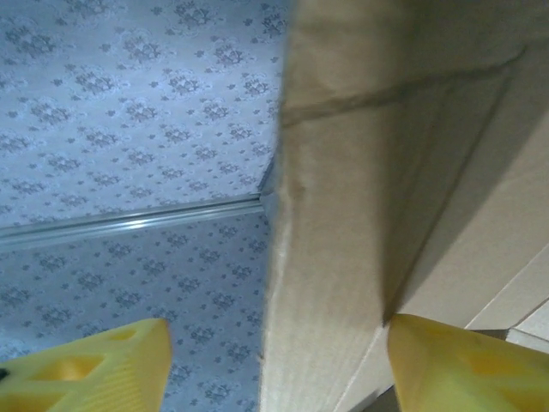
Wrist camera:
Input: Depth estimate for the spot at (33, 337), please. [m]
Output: Close to 0.618 meters.
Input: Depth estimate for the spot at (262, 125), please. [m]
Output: Close to 0.696 meters.
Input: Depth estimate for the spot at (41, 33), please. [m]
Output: Close to 0.409 meters.
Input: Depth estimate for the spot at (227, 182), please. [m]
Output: Close to 0.826 meters.
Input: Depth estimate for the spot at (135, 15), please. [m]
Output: Close to 0.430 meters.
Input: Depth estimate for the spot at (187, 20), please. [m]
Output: Close to 0.459 meters.
